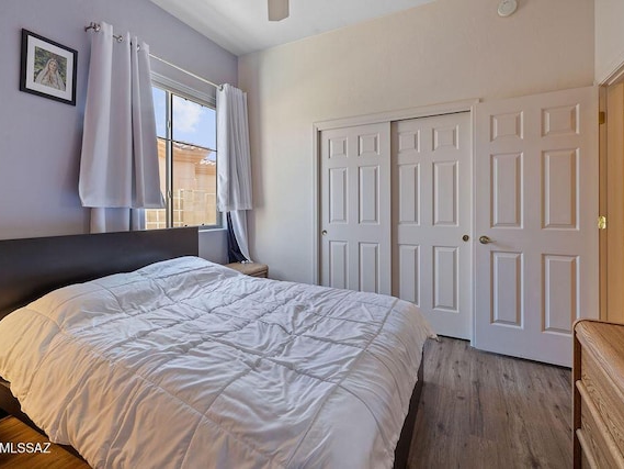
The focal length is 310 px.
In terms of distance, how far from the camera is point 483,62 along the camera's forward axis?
8.58 ft

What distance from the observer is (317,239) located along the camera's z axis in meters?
3.33

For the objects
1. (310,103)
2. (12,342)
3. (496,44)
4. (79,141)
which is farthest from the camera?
(310,103)

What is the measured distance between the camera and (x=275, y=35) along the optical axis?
3.24 m

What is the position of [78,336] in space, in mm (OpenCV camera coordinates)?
(-997, 435, 1314)

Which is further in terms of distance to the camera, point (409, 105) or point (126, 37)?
point (409, 105)

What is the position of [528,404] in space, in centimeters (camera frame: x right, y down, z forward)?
(126, 100, 188)

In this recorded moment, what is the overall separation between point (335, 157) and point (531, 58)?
174cm

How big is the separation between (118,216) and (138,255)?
1.10 ft

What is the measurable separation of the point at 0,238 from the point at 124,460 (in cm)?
169

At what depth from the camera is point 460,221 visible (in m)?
2.77

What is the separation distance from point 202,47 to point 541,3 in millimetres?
2938

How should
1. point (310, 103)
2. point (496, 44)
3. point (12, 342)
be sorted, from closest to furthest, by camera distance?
point (12, 342)
point (496, 44)
point (310, 103)

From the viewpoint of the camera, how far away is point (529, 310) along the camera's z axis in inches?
96.9

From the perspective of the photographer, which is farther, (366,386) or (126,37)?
(126,37)

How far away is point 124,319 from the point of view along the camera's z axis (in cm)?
156

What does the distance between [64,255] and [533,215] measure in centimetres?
327

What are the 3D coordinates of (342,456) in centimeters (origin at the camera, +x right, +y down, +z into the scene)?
(7, 54, 76)

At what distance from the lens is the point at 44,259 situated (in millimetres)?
1835

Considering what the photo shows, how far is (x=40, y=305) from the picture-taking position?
153cm

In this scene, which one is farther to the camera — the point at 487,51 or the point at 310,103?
the point at 310,103

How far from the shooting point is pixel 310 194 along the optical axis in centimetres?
333

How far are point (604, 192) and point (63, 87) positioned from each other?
12.4 ft
